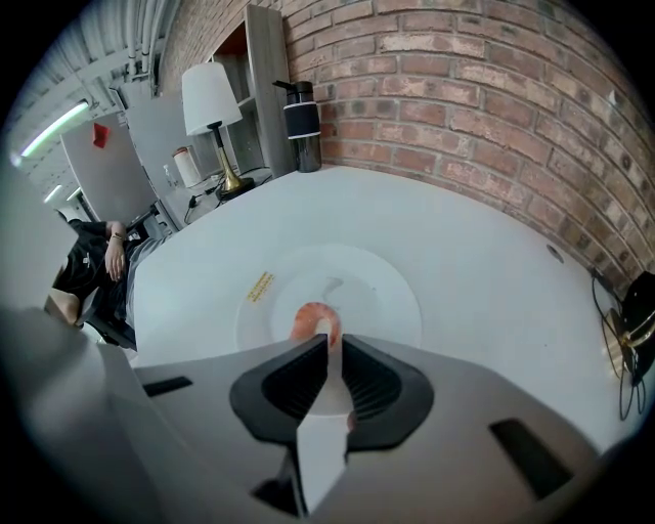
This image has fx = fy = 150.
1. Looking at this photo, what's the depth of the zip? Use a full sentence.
I can't spot any zip.
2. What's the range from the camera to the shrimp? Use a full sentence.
The distance between the camera and the shrimp comes out to 0.119 metres.
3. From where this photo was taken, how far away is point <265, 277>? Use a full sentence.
Point <265, 277> sits 0.142 metres from the camera.
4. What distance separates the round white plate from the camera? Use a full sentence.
In camera coordinates, the round white plate has a depth of 0.127 metres.
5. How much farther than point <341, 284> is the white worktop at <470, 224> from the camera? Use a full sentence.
Along the optical axis, the white worktop at <470, 224> is offset behind point <341, 284> by 0.070 metres.
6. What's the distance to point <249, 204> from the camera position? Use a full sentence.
The camera sees point <249, 204> at a depth of 0.294 metres.
